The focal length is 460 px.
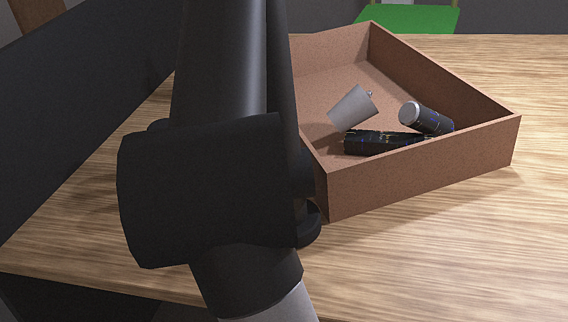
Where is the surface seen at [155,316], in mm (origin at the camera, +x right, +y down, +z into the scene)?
(-412, 497, 1484)

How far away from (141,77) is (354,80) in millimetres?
603

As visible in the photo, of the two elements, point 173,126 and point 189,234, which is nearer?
point 189,234

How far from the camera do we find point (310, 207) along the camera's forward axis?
856mm

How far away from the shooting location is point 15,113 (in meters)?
0.92

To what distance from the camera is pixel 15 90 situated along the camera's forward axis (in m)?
0.91

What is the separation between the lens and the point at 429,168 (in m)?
0.87

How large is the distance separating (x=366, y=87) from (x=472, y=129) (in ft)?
1.49

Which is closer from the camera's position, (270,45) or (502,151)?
(270,45)

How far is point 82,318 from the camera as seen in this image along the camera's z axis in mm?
1157

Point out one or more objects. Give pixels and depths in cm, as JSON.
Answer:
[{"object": "box", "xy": [379, 141], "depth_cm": 99.2}, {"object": "cup", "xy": [352, 109], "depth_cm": 99.2}, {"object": "can", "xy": [424, 119], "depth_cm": 95.2}]

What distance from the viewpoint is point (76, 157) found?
3.583 feet

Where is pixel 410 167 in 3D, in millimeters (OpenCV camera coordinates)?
(234, 12, 855)

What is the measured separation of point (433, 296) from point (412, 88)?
2.119 ft

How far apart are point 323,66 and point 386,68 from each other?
181 mm

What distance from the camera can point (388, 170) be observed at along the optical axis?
840 millimetres

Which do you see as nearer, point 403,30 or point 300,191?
point 300,191

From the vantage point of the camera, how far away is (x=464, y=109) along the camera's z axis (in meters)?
1.03
